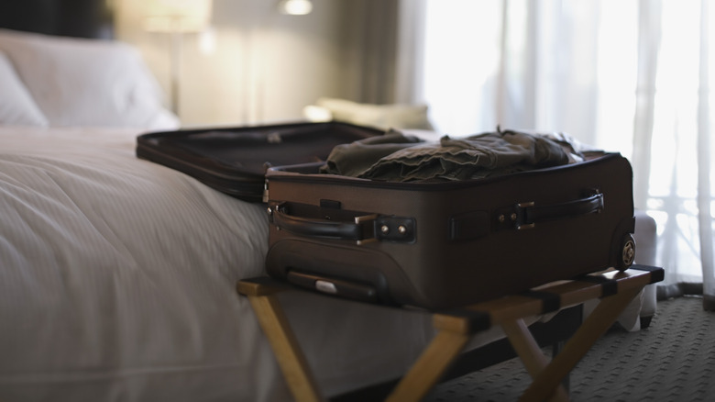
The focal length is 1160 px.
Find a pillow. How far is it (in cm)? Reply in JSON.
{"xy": [378, 114], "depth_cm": 343.7}
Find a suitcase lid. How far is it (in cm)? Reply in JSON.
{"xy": [246, 151], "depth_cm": 204.3}
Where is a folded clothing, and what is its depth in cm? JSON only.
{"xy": [449, 155], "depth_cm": 166.4}
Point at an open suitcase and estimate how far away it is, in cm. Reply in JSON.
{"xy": [412, 217], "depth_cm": 156.7}
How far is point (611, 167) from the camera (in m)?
1.872
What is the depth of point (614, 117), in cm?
322.8
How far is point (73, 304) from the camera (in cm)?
156.1
